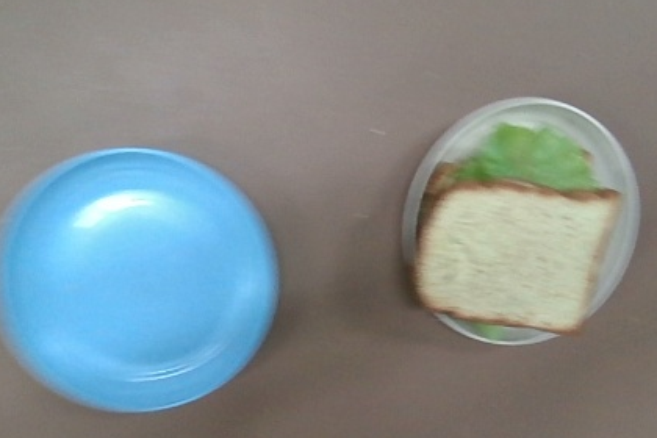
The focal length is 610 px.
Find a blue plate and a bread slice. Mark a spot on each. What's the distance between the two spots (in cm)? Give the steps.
Blue plate: pixel (132, 262), depth ≈ 46.1 cm
Bread slice: pixel (510, 251), depth ≈ 45.3 cm
Gap in the image plane ≈ 28.5 cm
Depth gap = 46.1 − 45.3 = 0.8 cm
Total distance = √(gap in the image plane² + depth gap²) = √(28.5² + 0.8²) = 28.5 cm
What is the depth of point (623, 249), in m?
0.518
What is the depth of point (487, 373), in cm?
54.1
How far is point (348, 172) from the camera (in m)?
0.482
